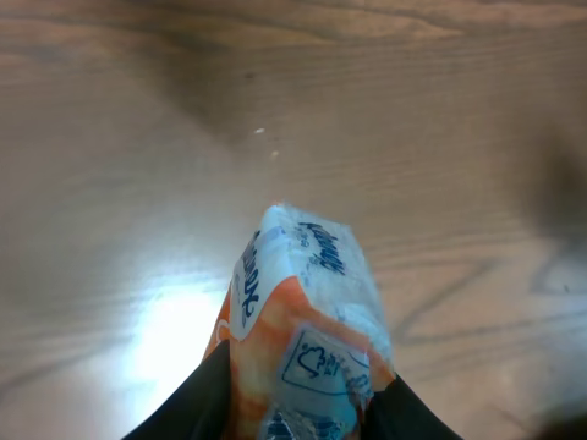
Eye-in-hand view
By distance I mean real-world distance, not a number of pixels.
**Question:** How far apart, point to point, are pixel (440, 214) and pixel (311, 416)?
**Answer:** ~26.7 cm.

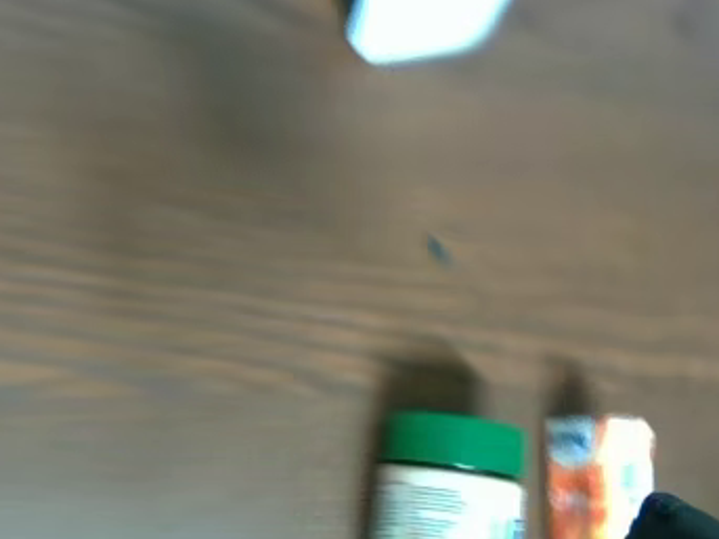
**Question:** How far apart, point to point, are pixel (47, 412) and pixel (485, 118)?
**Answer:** ~30.0 cm.

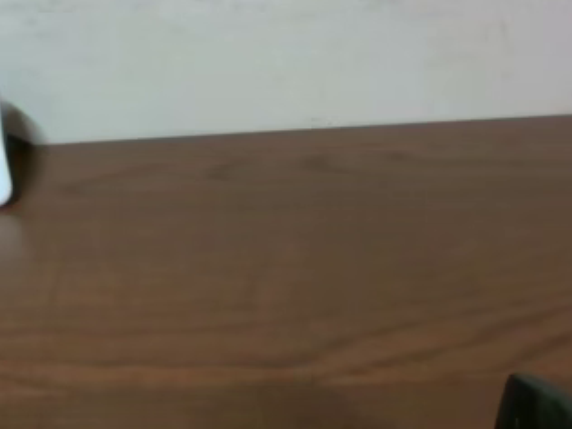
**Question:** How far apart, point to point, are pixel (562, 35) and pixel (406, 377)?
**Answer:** ~40.6 cm.

